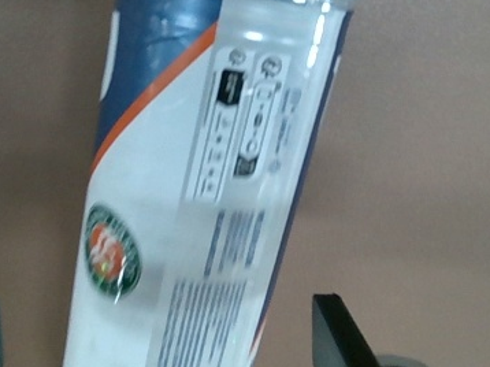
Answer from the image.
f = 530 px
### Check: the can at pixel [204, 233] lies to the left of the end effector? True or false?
False

